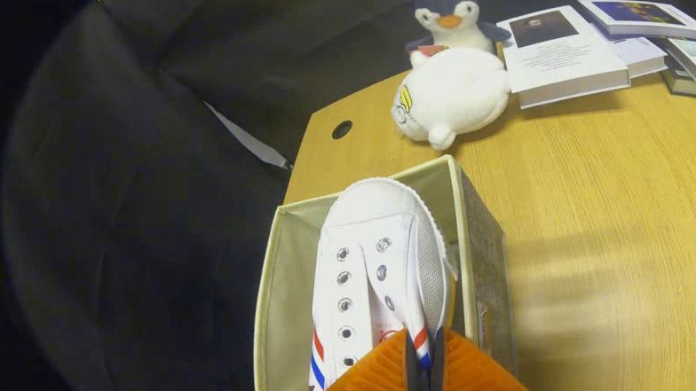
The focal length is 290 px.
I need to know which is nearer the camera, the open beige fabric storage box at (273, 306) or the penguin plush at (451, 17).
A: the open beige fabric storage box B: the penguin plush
A
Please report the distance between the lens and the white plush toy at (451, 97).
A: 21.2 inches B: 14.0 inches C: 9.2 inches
B
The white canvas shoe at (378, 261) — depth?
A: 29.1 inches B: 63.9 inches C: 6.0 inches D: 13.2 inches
C
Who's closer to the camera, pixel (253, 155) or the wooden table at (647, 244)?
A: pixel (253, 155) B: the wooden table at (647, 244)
B
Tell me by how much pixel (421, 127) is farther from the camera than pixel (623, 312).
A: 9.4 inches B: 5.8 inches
A
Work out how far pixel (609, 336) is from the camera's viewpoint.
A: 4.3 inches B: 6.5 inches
B
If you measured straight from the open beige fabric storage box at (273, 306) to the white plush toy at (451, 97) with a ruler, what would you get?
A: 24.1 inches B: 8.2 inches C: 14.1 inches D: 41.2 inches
C
